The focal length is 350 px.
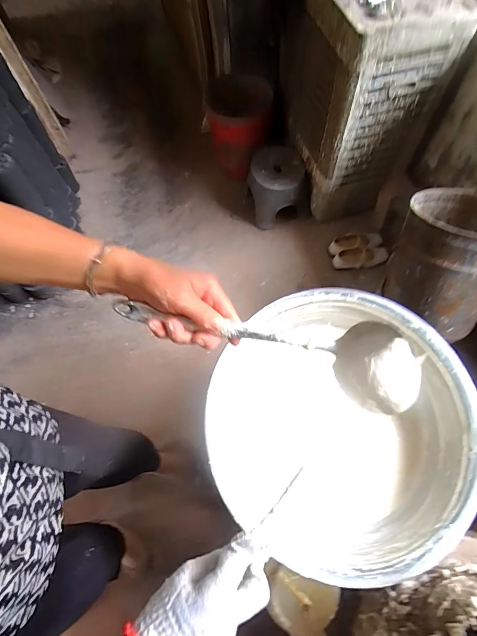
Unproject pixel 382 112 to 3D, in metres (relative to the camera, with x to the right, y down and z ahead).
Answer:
(0.502, -0.718, 1.135)

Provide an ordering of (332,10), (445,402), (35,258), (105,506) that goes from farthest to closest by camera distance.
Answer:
(105,506) → (332,10) → (445,402) → (35,258)

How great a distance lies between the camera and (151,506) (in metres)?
1.183

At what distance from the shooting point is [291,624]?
27.93 inches

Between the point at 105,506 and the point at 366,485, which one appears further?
the point at 105,506

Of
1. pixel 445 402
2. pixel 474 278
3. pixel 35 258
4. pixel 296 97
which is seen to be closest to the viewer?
pixel 35 258

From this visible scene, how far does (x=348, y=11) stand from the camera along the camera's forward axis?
0.952m

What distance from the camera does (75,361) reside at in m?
1.434

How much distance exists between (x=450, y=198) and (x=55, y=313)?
1560 mm

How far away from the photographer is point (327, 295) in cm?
76.4

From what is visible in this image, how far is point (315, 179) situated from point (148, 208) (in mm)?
852

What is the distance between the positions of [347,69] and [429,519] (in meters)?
1.145

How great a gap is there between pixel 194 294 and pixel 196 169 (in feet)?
5.418

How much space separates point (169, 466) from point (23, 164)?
1199mm

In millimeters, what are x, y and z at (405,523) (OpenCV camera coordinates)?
(320, 388, 664)

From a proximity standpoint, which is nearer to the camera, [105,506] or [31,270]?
[31,270]

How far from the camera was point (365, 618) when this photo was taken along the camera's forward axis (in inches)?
27.67

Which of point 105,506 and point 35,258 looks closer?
point 35,258

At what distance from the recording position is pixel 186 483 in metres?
1.191

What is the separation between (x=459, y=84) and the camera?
1.146 metres

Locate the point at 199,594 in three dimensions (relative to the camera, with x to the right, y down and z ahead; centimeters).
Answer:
(-3.5, 26.1, 35.1)

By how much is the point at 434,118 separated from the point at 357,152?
336 mm

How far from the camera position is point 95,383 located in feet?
4.555
